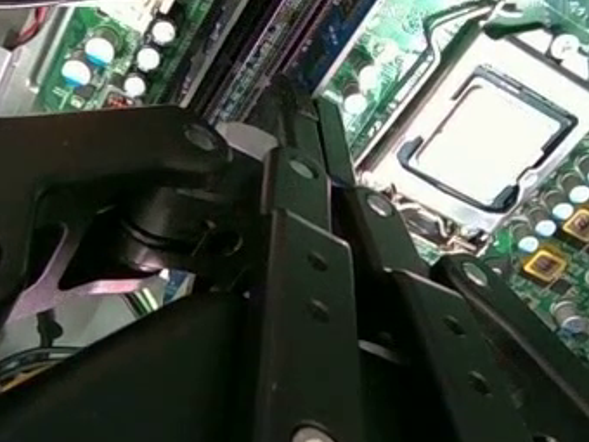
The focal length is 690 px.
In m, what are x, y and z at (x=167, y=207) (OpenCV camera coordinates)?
(-0.021, -0.002, 0.111)

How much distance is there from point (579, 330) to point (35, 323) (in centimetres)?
19.8

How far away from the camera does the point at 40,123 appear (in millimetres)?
97

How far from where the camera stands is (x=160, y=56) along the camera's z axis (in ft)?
0.578

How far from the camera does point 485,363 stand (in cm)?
9.6

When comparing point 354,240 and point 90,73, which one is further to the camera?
point 90,73

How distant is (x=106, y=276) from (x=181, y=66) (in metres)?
0.080

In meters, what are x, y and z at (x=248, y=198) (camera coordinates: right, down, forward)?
(-0.008, -0.004, 0.120)

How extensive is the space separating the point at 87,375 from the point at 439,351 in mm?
46

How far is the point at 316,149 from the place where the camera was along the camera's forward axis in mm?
142

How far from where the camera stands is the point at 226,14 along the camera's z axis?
0.168 meters

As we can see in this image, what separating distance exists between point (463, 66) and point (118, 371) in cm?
14.2

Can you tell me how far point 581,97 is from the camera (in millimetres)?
193

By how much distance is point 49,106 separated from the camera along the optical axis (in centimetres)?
19.7

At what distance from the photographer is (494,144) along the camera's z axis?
20.0 centimetres

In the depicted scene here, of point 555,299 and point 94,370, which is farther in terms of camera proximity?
point 555,299

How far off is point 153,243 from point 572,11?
0.435 ft

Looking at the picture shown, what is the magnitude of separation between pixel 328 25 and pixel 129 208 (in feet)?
0.307

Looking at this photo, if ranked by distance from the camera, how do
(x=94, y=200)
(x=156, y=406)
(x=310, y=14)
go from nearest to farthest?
(x=156, y=406) → (x=94, y=200) → (x=310, y=14)

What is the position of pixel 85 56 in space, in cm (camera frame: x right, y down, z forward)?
(-5.7, -4.5, 18.0)

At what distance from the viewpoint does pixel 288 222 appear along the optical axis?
10.3 cm

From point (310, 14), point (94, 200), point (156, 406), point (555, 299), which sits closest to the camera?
point (156, 406)

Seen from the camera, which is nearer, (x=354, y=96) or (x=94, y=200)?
(x=94, y=200)
